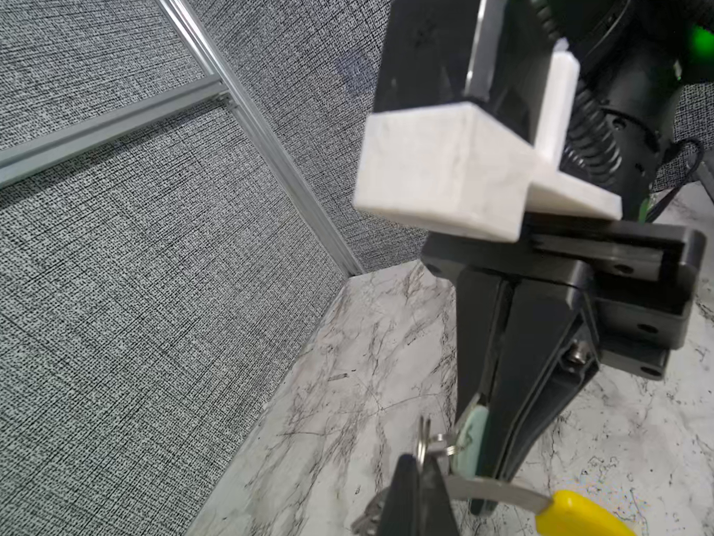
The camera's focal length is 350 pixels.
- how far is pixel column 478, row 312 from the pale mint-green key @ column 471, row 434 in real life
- 4.1 cm
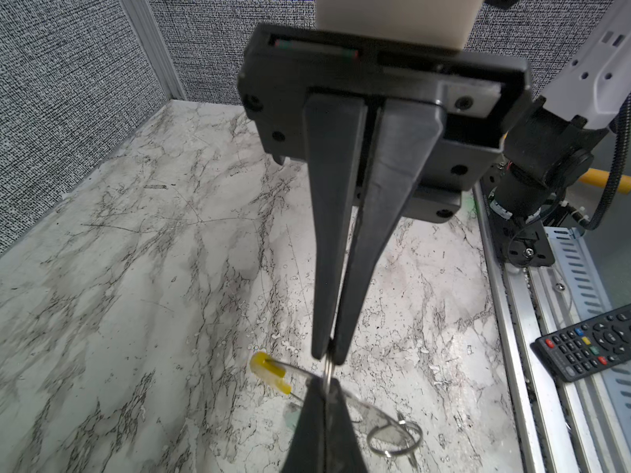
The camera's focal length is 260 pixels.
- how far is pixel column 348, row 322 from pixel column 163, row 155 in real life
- 58.8 cm
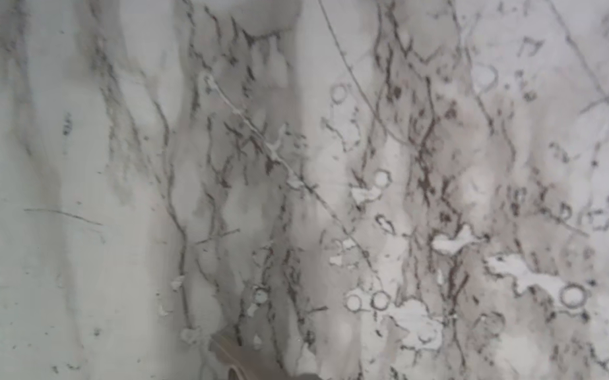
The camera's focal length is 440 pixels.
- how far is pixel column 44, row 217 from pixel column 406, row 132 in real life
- 16.3 cm
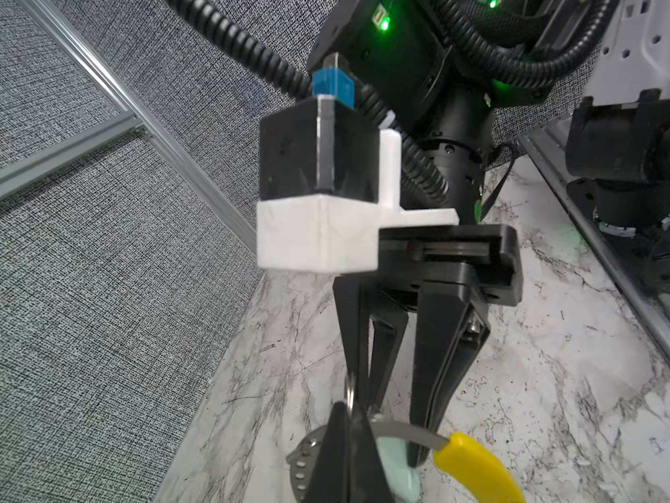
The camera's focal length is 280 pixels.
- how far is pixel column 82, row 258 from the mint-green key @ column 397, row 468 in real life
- 66.1 cm
